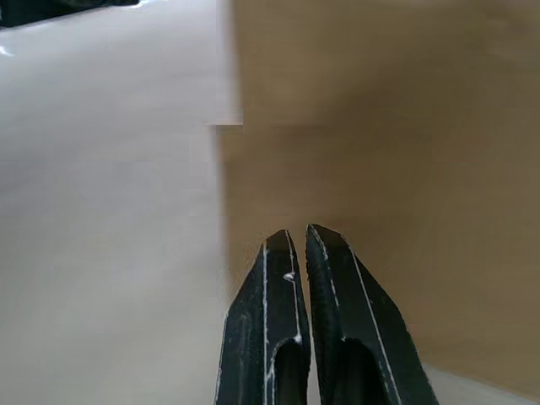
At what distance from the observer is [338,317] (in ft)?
0.205

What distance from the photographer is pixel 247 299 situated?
6.9 centimetres

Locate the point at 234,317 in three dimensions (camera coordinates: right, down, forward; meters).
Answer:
(-0.006, 0.024, 0.068)

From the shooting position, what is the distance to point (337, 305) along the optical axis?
2.53 inches

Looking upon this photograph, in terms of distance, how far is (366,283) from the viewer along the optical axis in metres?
0.069

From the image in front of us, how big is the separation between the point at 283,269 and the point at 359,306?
0.057ft

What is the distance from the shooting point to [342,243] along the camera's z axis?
8.0cm

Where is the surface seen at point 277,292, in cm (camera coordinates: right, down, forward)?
(0.2, 1.8, 6.7)

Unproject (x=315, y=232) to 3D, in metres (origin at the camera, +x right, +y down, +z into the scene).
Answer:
(0.013, 0.008, 0.087)

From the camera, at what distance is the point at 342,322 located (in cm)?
6.2

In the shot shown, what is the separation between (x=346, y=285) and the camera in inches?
2.69

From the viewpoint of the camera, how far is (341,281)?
0.069 m

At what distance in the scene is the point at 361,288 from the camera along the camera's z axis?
68 mm
